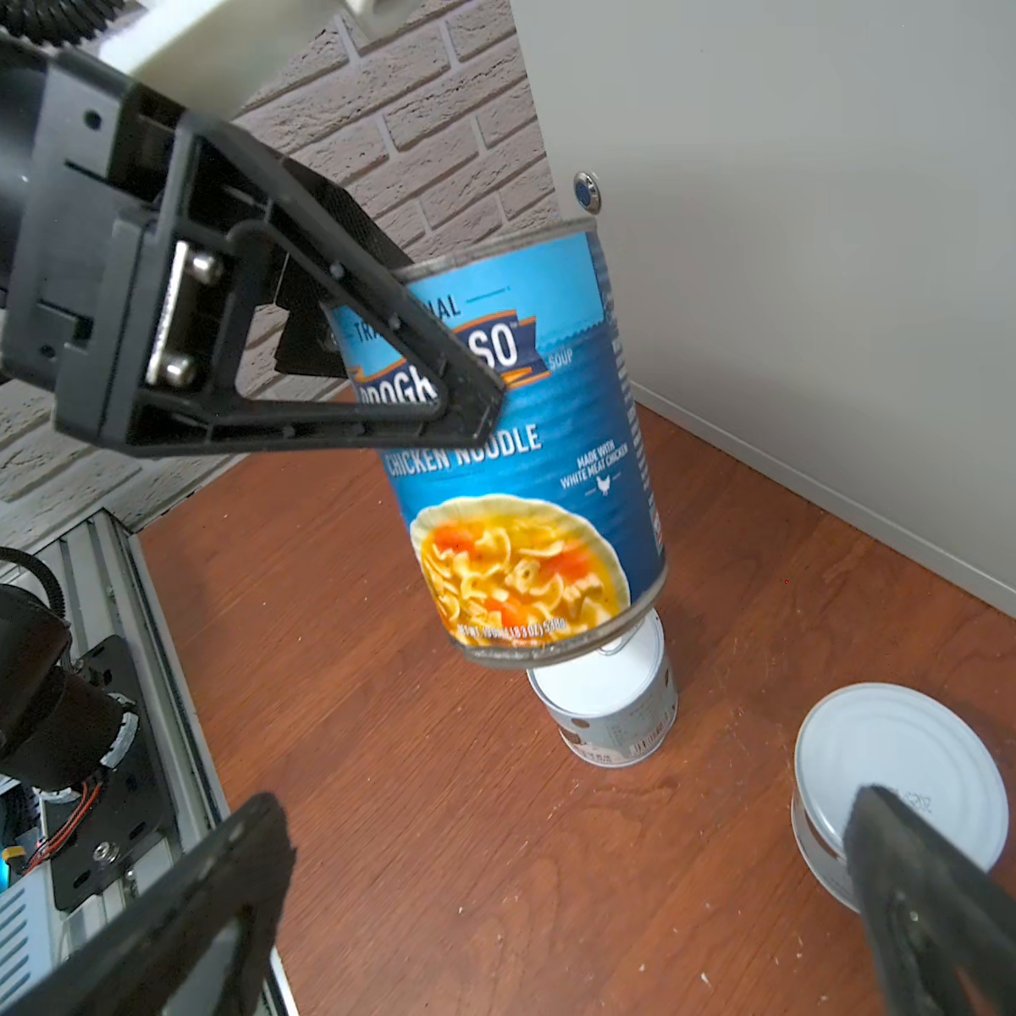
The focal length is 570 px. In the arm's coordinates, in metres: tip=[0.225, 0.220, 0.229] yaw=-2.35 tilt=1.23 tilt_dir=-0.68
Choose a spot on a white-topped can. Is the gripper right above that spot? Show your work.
White-topped can: pixel (879, 735)
Where the gripper would land: (690, 975)
Offset right in the image ≈ 0.097 m
Offset up in the image ≈ 0.067 m
Image right, in the arm's axes = (cos(yaw), sin(yaw)) = (cos(-2.35), sin(-2.35)) = (-0.703, -0.711)
Image up, in the arm's axes = (-sin(yaw), cos(yaw)) = (0.711, -0.703)
Move = offset right · image right + offset up · image up = 0.097 · (-0.703, -0.711) + 0.067 · (0.711, -0.703) = (-0.021, -0.116) m
Goal = tip + move = (0.225, 0.220) + (-0.021, -0.116) = (0.204, 0.104) m
Length of the move = √((-0.021)² + (-0.116)²) = 0.118 m
Lined up (within 0.02 m)? 0.118 ≥ 0.02, so no
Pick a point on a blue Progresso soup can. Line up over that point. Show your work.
Blue Progresso soup can: pixel (534, 523)
Where the gripper would land: (690, 975)
Offset right in the image ≈ -0.011 m
Offset up in the image ≈ 0.076 m
Image right, in the arm's axes = (cos(yaw), sin(yaw)) = (cos(-2.35), sin(-2.35)) = (-0.703, -0.711)
Image up, in the arm's axes = (-sin(yaw), cos(yaw)) = (0.711, -0.703)
Move = offset right · image right + offset up · image up = -0.011 · (-0.703, -0.711) + 0.076 · (0.711, -0.703) = (0.062, -0.046) m
Goal = tip + move = (0.225, 0.220) + (0.062, -0.046) = (0.287, 0.174) m
Length of the move = √(0.062² + (-0.046)²) = 0.077 m
Already lined up (within 0.02 m)? 0.077 ≥ 0.02, so no
